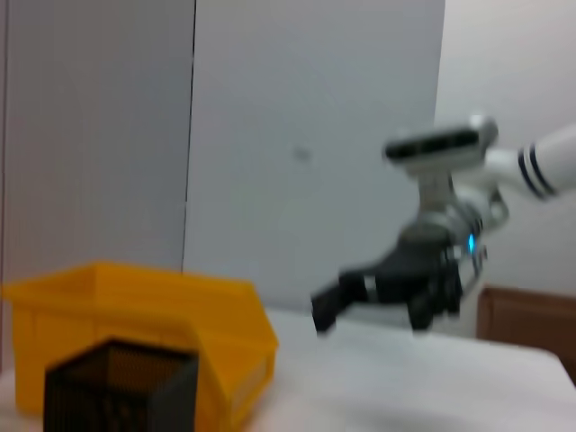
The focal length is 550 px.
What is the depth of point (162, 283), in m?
0.58
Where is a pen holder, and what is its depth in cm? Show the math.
Pixel: (121, 388)
Edge pixels: (45, 386), (196, 386)
Span in pixels = 196 - 45 = 151 px
Actual span ≈ 9.4 cm
Distance = focal length · actual span / span in pixels = 550 · 9.4 / 151 = 34.2 cm
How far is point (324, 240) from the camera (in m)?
0.89
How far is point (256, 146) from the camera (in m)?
0.91
